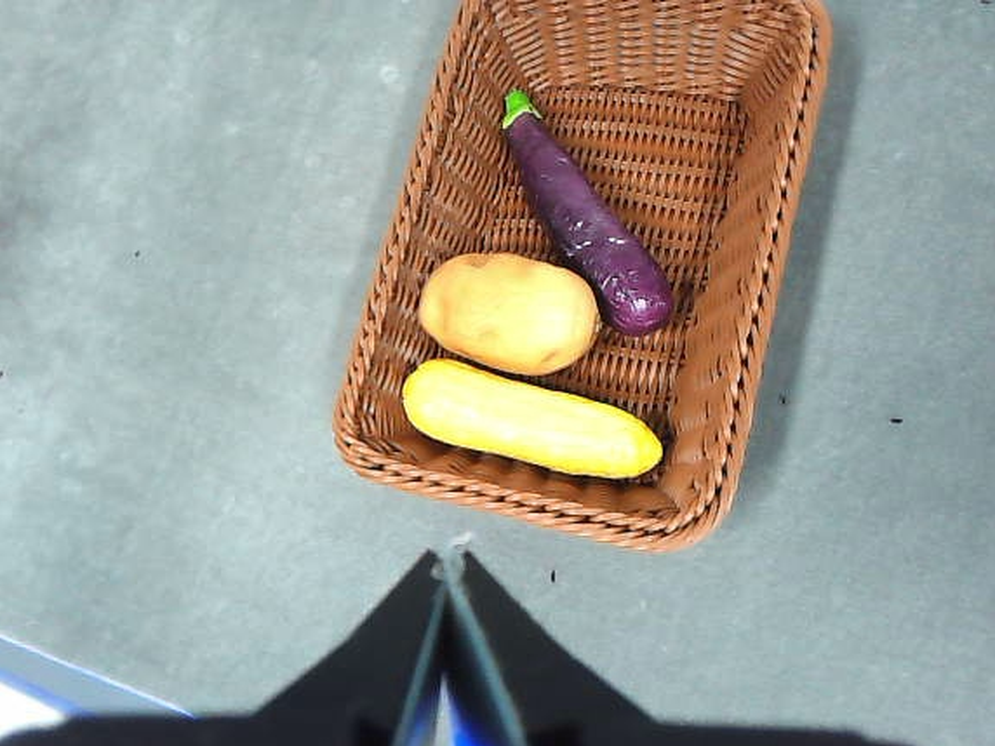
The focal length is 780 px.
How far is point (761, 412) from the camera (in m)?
0.406
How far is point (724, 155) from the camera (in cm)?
43.4
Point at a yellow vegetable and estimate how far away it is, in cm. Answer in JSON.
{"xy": [461, 404], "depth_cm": 38.6}
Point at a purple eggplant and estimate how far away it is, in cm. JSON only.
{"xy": [595, 244], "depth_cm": 39.0}
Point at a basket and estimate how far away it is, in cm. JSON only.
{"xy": [681, 103], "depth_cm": 44.7}
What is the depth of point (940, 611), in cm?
36.7
